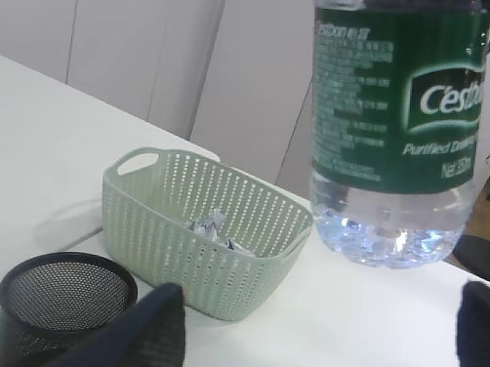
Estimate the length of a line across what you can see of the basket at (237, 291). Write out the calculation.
Actual size ≈ 21.0 cm
Edges: (104, 183), (285, 274)
Size in pixels = sqrt((285 - 104)^2 + (274 - 183)^2) = 203 px
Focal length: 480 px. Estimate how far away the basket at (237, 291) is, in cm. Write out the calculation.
Distance = focal length * actual size / size in pixels = 480 * 21.0 / 203 = 49.7 cm
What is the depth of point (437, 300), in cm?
68.9
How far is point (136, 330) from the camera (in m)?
0.092
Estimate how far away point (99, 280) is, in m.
0.373
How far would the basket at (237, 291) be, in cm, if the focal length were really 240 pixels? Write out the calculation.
Distance = focal length * actual size / size in pixels = 240 * 21.0 / 203 = 24.8 cm
